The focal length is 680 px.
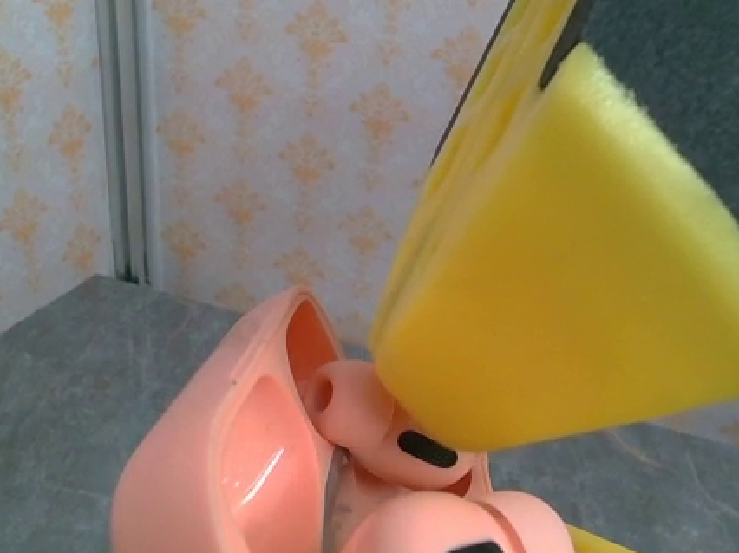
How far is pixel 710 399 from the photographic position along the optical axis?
0.060m

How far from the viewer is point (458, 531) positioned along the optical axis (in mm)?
61

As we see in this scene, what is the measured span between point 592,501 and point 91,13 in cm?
63.0

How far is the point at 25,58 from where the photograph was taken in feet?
1.971

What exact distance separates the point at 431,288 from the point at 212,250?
2.414 ft

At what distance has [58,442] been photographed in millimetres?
524

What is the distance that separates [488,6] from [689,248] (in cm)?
58.3

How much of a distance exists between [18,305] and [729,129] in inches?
27.85

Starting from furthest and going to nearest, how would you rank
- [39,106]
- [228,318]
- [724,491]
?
[228,318], [39,106], [724,491]

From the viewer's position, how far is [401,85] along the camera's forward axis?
2.088ft

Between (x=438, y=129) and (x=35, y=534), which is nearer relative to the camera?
(x=35, y=534)

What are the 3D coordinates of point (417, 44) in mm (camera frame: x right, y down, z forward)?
(44, -208, 617)

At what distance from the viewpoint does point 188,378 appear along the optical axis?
24.15 inches

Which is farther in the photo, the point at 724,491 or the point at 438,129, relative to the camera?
the point at 438,129

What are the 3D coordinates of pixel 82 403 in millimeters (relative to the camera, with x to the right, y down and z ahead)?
(-237, 105, 568)

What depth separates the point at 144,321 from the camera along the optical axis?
0.686m

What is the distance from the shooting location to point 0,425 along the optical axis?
53.3cm

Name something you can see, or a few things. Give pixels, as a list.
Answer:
- lid [222,522]
